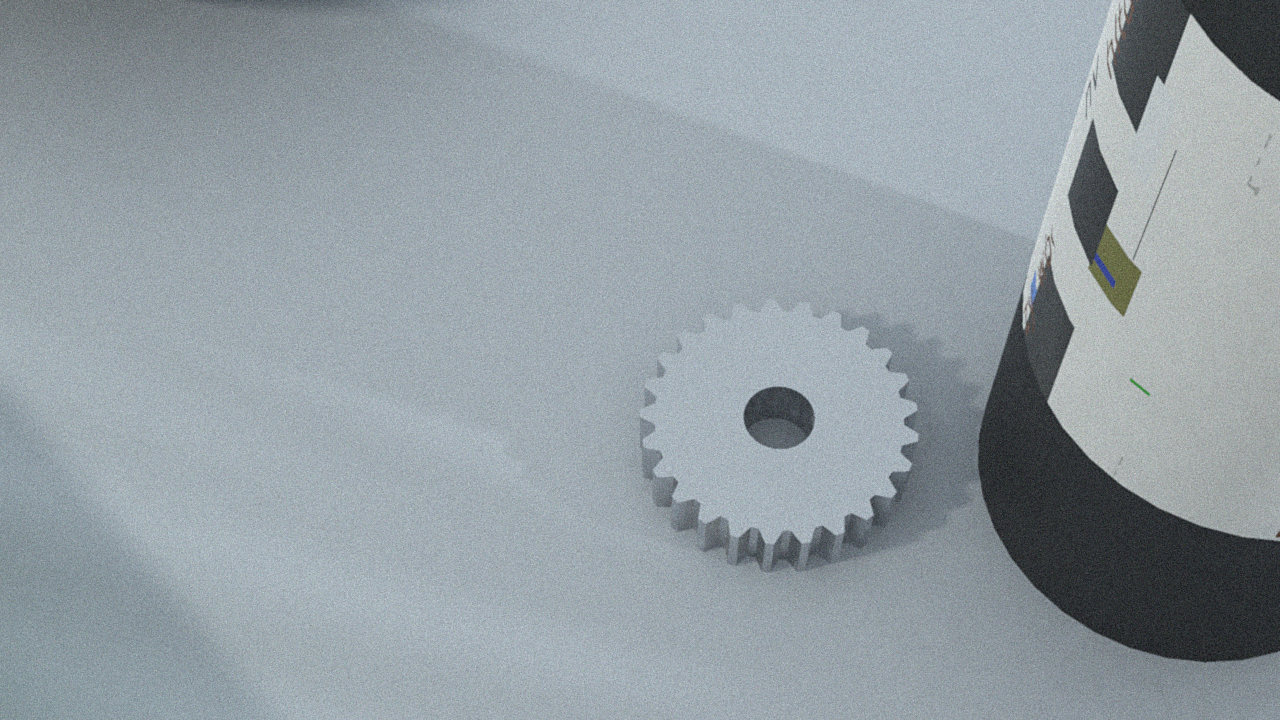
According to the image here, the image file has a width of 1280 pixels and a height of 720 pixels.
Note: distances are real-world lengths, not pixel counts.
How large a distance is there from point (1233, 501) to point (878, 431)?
0.061 m

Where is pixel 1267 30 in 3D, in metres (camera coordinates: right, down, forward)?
(0.056, -0.029, 0.174)

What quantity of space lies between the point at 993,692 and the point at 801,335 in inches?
2.30

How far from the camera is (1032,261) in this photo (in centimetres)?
25.2

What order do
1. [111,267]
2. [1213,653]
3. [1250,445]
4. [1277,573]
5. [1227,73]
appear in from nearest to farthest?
[1227,73] < [1250,445] < [1277,573] < [1213,653] < [111,267]

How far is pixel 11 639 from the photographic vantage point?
0.903 ft

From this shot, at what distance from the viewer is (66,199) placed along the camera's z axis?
313mm

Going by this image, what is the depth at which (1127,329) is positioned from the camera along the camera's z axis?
221 millimetres

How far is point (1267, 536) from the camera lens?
238 mm

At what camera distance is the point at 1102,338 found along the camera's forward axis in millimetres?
227

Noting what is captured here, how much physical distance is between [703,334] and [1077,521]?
0.206 feet

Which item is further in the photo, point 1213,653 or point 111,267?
point 111,267

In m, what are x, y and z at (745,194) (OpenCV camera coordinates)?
(0.017, -0.027, 0.314)

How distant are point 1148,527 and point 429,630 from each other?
10.0cm

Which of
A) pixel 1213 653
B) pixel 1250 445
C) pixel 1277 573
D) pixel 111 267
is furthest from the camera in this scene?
pixel 111 267

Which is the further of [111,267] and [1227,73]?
[111,267]

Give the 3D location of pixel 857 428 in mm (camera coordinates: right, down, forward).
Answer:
(31, 10, 281)

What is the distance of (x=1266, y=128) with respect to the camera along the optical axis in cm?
18.2

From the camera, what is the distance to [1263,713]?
0.884 ft

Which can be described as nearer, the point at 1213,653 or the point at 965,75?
the point at 1213,653

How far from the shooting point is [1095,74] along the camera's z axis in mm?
215

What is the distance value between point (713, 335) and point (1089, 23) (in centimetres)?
9.4

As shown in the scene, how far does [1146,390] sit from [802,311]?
75 millimetres
